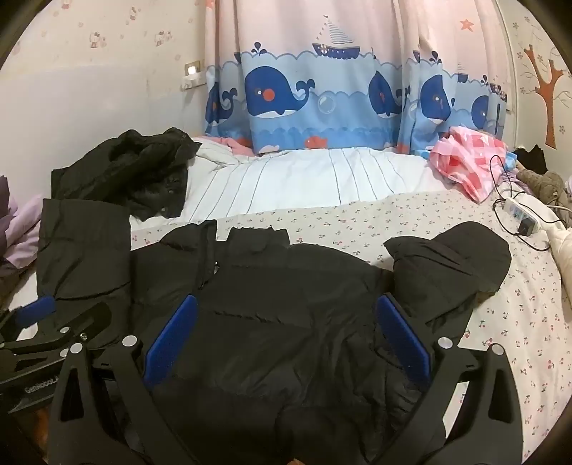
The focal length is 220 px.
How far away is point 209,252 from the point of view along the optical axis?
0.415 meters

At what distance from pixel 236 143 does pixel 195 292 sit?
0.716m

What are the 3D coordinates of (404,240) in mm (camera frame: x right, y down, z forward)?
(198, 12, 328)

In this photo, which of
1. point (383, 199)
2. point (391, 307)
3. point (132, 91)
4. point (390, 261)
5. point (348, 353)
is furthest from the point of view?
point (132, 91)

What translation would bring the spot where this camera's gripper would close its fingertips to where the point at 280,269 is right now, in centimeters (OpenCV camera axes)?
(-0.7, 2.6, 25.0)

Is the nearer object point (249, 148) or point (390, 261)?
point (390, 261)

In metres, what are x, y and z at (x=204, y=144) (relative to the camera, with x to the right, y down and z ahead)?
(-0.317, -0.351, 0.788)

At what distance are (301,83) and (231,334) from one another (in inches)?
35.90

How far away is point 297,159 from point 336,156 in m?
0.148

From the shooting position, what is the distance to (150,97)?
34.26 inches

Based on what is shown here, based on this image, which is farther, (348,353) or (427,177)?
(427,177)

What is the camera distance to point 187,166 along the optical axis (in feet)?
2.258

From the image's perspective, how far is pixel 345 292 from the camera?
0.331 meters

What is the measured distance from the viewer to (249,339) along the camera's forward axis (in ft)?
0.849

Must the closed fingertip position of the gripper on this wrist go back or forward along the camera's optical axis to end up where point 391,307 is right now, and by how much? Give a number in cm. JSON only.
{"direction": "back", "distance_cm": 3.6}

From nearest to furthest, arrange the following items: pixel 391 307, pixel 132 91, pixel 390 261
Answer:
pixel 391 307
pixel 390 261
pixel 132 91

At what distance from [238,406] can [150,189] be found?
62.4cm

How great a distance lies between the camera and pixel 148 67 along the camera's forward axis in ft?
2.534

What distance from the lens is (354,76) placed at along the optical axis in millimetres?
723

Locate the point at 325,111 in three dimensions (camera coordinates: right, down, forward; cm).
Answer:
(17.1, -50.7, 81.8)

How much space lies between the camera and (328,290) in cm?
33.5

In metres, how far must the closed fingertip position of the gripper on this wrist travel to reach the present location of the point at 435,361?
0.091

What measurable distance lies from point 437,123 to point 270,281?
891mm

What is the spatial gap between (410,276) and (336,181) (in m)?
0.433

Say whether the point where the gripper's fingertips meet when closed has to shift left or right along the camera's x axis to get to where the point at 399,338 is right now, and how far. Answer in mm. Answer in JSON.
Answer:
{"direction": "right", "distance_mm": 50}

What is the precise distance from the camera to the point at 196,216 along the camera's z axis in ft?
1.930
